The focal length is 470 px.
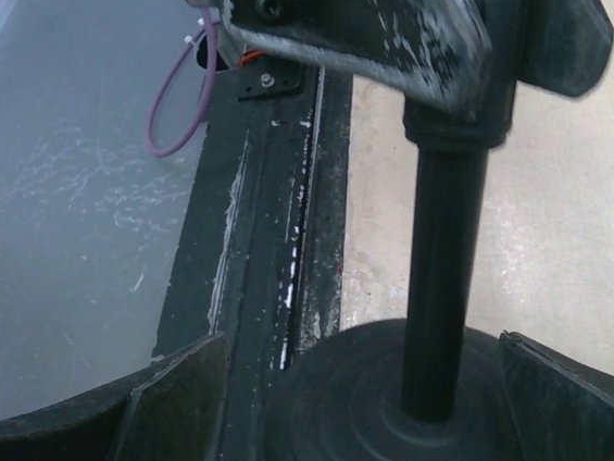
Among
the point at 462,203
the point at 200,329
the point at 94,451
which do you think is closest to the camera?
the point at 94,451

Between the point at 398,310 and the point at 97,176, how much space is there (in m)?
0.35

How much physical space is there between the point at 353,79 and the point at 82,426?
0.42 meters

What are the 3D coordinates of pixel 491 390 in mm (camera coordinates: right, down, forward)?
(57, 50, 139)

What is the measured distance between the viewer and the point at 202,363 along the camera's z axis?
0.415ft

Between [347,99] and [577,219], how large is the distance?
23.3 cm

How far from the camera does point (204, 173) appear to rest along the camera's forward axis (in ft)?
1.50

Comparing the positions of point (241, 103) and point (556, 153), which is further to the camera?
point (241, 103)

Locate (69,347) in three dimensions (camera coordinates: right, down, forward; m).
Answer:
(-0.196, 0.097, 0.419)

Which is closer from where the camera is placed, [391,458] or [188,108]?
[391,458]

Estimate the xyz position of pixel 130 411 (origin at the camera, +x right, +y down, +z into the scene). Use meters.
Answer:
(-0.032, 0.033, 0.090)

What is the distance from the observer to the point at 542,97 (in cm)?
36.3

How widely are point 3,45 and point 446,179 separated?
2.658ft

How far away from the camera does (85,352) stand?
1.346 ft

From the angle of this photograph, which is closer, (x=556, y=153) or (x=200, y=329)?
(x=556, y=153)

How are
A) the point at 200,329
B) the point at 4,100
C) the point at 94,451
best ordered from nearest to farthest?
1. the point at 94,451
2. the point at 200,329
3. the point at 4,100

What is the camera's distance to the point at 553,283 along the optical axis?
29.5 centimetres

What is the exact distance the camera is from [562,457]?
0.09 metres

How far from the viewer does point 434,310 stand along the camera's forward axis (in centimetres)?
11.8

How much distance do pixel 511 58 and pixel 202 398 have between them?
11.0cm

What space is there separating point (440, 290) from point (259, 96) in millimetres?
399

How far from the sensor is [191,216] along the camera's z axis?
0.44 m

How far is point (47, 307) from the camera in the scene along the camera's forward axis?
45.0 centimetres
